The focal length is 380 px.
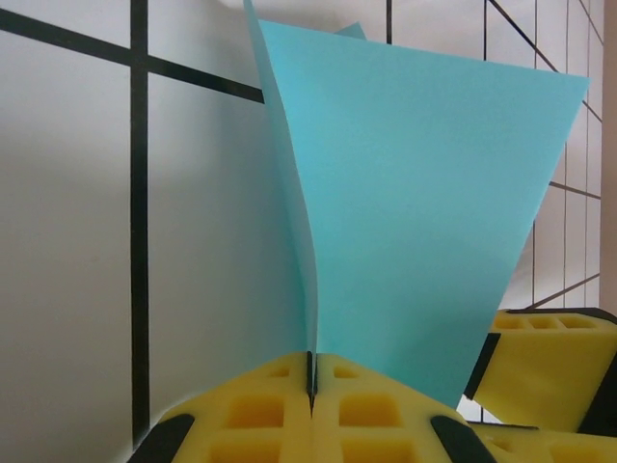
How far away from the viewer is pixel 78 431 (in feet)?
0.257

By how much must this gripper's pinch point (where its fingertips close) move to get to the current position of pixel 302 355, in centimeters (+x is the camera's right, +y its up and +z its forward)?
(-0.2, 0.6, -0.5)

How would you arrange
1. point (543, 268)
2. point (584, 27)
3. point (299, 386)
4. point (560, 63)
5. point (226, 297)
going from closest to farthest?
point (299, 386) < point (226, 297) < point (543, 268) < point (560, 63) < point (584, 27)

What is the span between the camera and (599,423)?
0.134 m

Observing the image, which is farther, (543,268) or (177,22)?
(543,268)

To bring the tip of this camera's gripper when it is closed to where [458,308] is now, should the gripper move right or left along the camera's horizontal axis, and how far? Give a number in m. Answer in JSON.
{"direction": "right", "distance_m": 0.045}

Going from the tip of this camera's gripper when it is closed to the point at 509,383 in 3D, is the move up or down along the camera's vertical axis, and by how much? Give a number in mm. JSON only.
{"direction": "down", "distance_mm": 22}

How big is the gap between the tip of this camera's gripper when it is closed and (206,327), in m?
0.030

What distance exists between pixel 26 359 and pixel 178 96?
0.065 metres

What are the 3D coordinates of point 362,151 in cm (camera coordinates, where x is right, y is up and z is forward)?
(1.5, 2.2, 10.5)

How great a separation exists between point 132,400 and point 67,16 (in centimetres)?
8.3

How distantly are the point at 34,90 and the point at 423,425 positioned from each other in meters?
0.093

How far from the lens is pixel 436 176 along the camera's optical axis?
0.352 ft

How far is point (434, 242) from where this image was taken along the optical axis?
0.111 m

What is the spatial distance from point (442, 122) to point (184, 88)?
0.226 ft

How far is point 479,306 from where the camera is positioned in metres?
0.117

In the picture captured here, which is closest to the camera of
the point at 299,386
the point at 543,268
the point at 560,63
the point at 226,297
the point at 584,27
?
the point at 299,386

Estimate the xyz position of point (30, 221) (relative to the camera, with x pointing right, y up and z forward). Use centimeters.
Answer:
(-5.3, 0.2, 7.2)

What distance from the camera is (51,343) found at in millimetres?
75

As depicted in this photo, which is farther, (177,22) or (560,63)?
(560,63)

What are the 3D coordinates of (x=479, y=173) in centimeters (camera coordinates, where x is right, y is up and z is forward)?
(4.9, 1.7, 10.8)

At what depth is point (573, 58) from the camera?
38.0cm

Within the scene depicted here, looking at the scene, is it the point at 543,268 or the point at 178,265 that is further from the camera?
the point at 543,268

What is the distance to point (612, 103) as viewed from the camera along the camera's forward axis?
528 mm

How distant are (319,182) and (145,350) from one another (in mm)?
61

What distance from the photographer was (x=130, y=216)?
0.279ft

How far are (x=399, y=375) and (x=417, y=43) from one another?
5.54 inches
